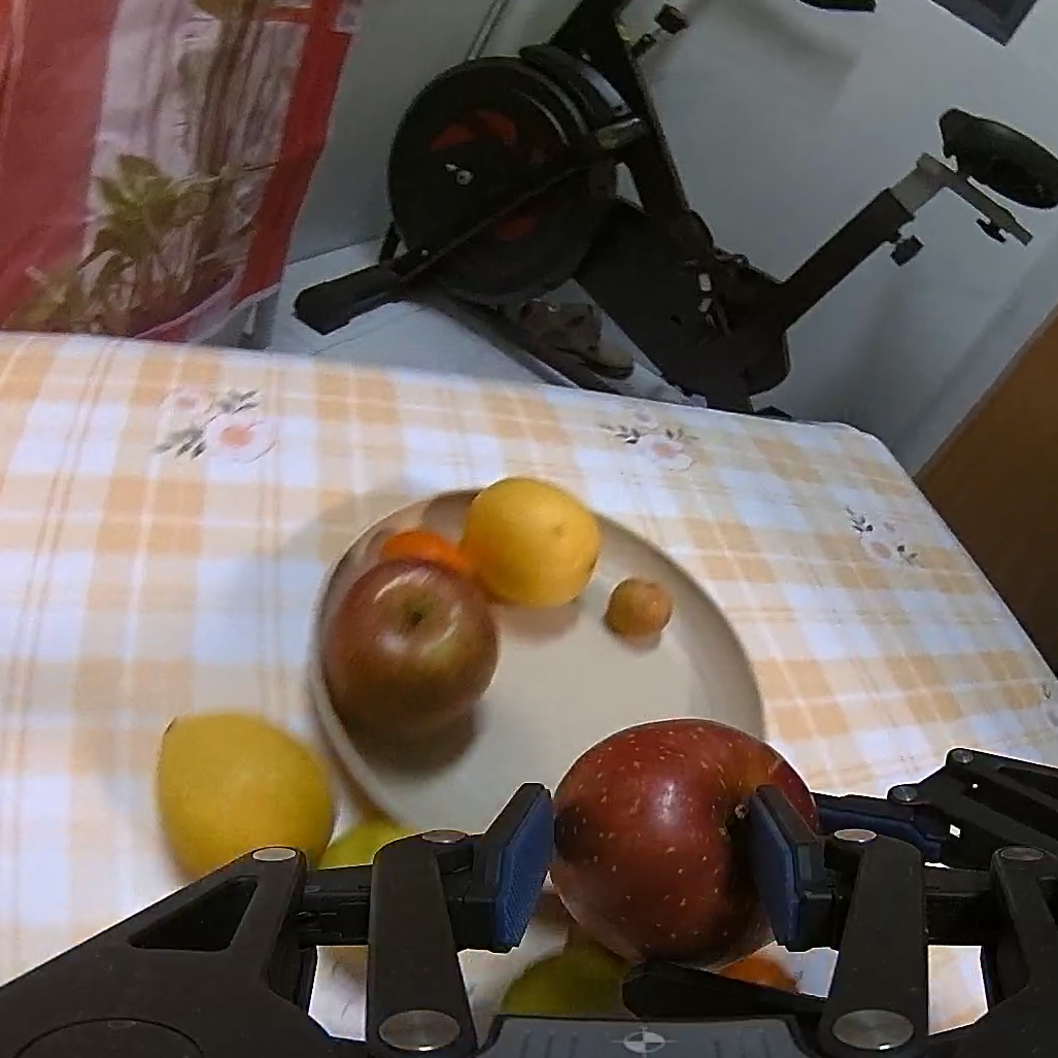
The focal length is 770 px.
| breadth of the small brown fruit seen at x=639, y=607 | 0.030 m |
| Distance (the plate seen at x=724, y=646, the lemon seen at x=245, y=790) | 0.233 m |
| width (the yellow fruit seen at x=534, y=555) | 0.060 m |
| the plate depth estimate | 0.369 m |
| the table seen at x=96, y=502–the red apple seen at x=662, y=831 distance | 0.305 m |
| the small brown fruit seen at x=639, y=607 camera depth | 0.357 m |
